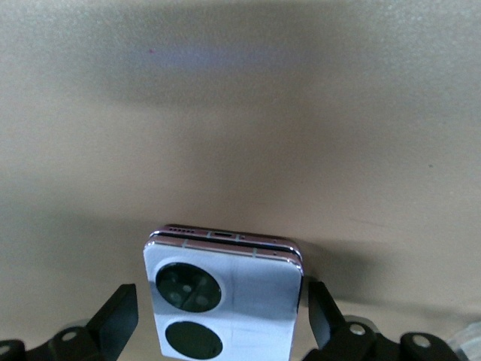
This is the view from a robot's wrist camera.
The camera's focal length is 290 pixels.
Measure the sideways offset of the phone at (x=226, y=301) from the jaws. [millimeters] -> Roughly 3 millimeters to the right.
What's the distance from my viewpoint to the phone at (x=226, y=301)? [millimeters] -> I'd say 140 millimeters.
